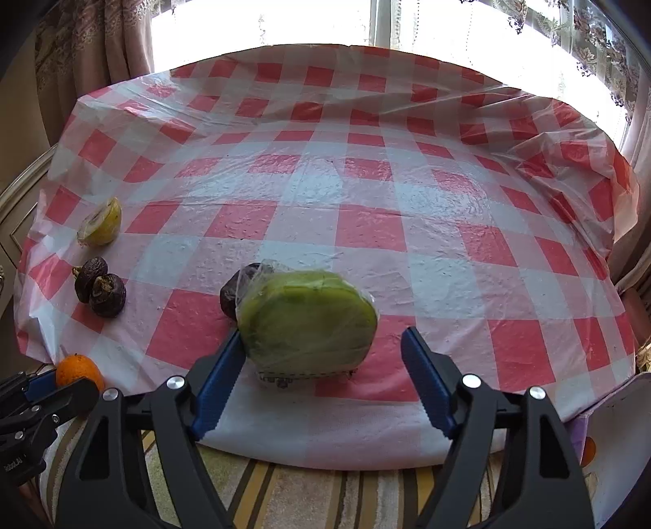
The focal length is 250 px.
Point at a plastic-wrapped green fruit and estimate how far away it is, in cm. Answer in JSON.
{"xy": [308, 324], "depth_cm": 10.0}
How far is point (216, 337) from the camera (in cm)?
14.1
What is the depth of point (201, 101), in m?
0.400
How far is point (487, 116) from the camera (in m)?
0.361
